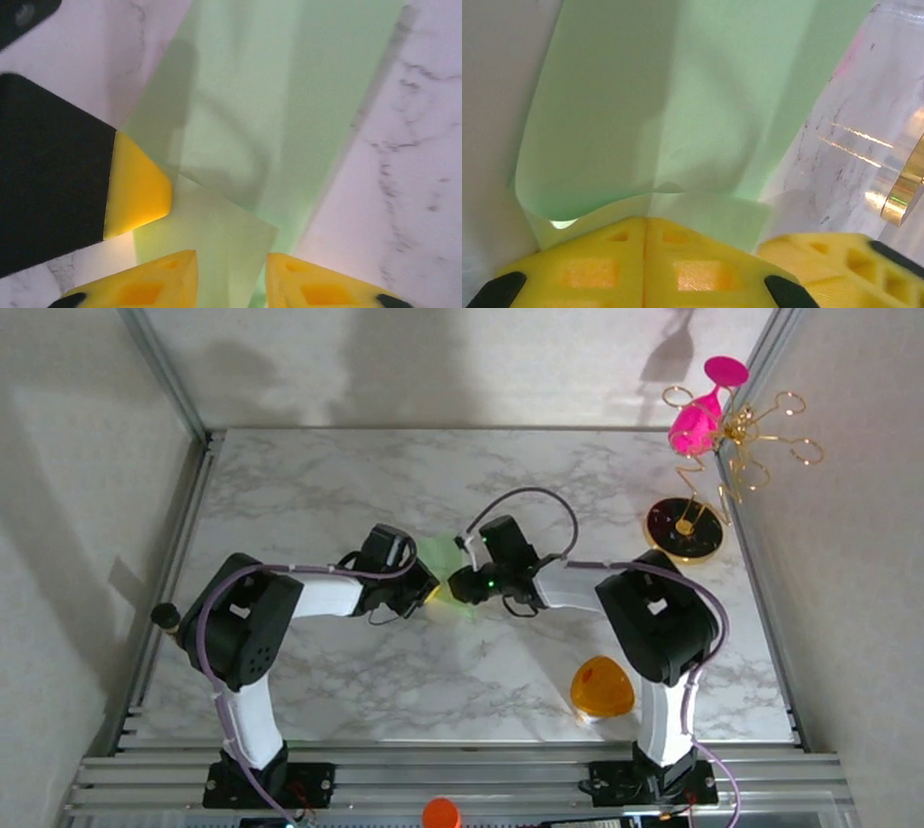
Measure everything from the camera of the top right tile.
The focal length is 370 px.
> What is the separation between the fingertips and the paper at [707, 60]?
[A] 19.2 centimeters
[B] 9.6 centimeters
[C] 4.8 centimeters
C
